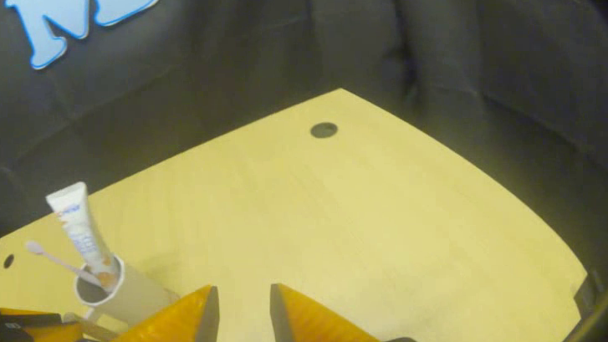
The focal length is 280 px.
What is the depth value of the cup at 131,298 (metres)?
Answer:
0.184 m.
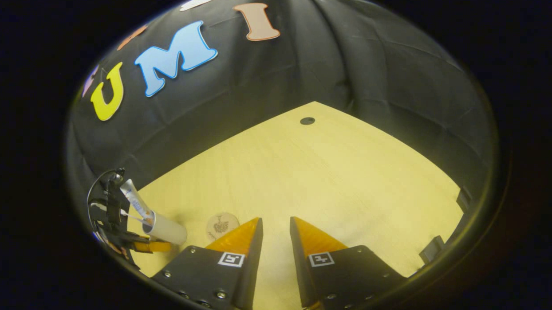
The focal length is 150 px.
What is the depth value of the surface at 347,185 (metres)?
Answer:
0.248 m.
